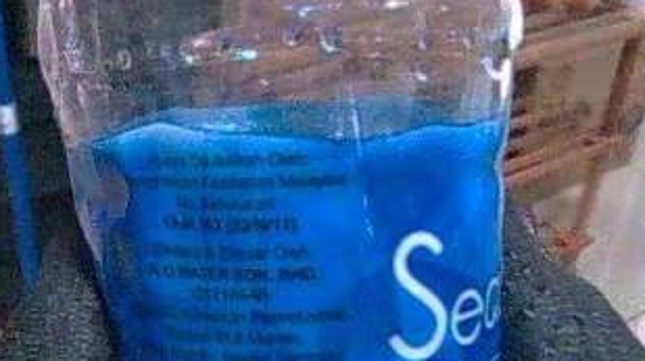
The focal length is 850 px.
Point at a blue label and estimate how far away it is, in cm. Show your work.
Pixel: (303, 282)
Edge pixels: (101, 278), (497, 278)
Size in the image = 497 − 101 = 396 px
True size ≈ 3.4 cm
Depth = focal length × true size ÷ size in the image = 850 × 3.4 ÷ 396 = 7.3 cm
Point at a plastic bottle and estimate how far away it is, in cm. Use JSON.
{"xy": [276, 199], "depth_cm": 6.6}
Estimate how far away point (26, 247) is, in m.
0.906
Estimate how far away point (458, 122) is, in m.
0.069
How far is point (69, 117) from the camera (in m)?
0.079
